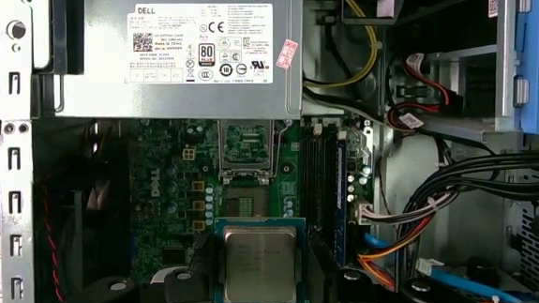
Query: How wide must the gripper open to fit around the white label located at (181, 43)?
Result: 4.2 cm
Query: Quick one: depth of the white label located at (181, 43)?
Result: 19.8 cm
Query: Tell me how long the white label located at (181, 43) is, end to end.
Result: 7.7 cm
